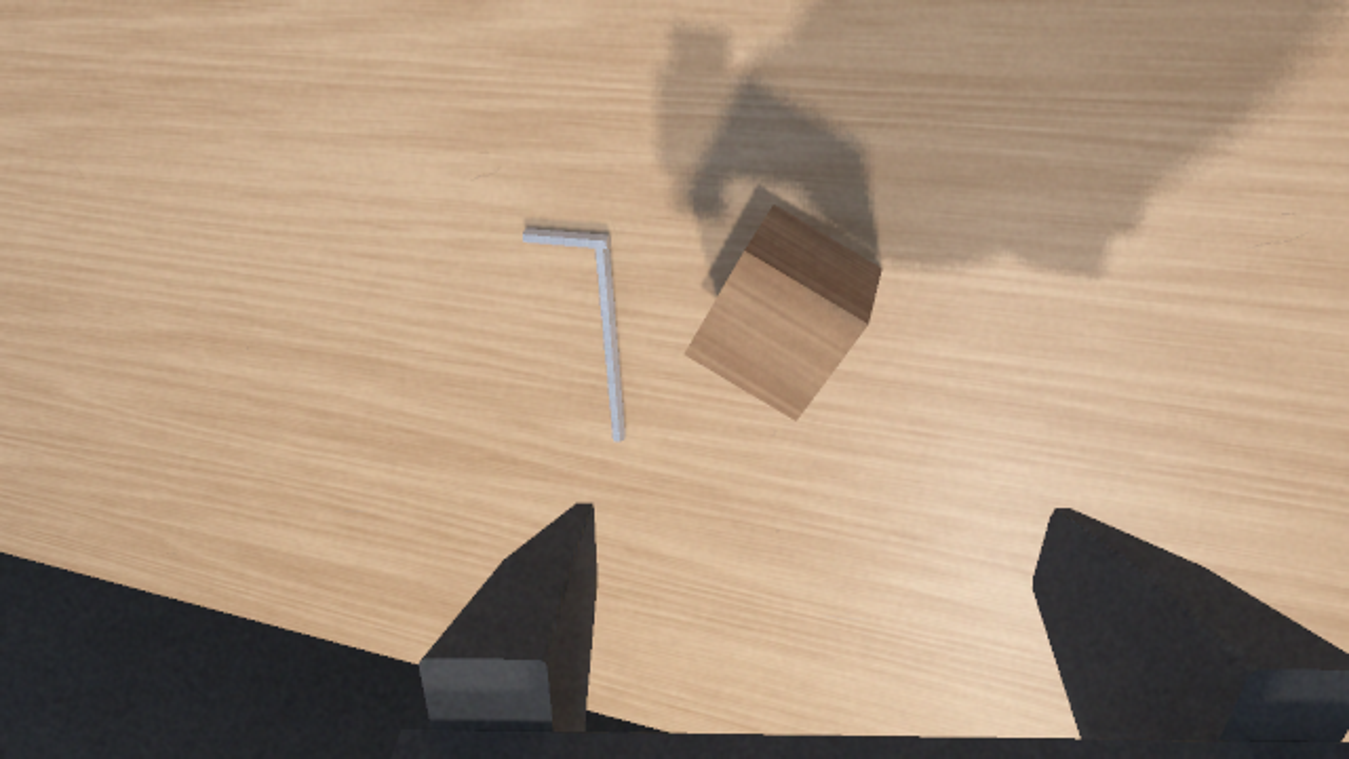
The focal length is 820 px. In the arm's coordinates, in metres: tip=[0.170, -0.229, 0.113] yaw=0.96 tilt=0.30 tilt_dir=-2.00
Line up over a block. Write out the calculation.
Block: at (787, 313)
Spot straight below the gripper: (886, 257)
Offset right in the picture ≈ -0.024 m
Offset up in the picture ≈ -0.004 m
Picture right, in the arm's axes = (cos(yaw), sin(yaw)) = (cos(0.96), sin(0.96)) = (0.574, 0.819)
Picture up, in the arm's axes = (-sin(yaw), cos(yaw)) = (-0.819, 0.574)
Move = offset right × picture right + offset up × picture up = -0.024 × (0.574, 0.819) + (-0.004) × (-0.819, 0.574) = (-0.011, -0.022) m
New position = tip + move = (0.170, -0.229) + (-0.011, -0.022) = (0.159, -0.251) m
Length of the move = √((-0.011)² + (-0.022)²) = 0.025 m
Lined up to begin with (within 0.02 m)? 0.025 ≥ 0.02, so no
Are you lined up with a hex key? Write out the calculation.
Hex key: at (608, 308)
Spot straight below the gripper: (886, 257)
Offset right in the picture ≈ -0.092 m
Offset up in the picture ≈ -0.029 m
Picture right, in the arm's axes = (cos(yaw), sin(yaw)) = (cos(0.96), sin(0.96)) = (0.574, 0.819)
Picture up, in the arm's axes = (-sin(yaw), cos(yaw)) = (-0.819, 0.574)
Move = offset right × picture right + offset up × picture up = -0.092 × (0.574, 0.819) + (-0.029) × (-0.819, 0.574) = (-0.029, -0.092) m
New position = tip + move = (0.170, -0.229) + (-0.029, -0.092) = (0.141, -0.321) m
Length of the move = √((-0.029)² + (-0.092)²) = 0.096 m
Lined up (within 0.02 m)? 0.096 ≥ 0.02, so no
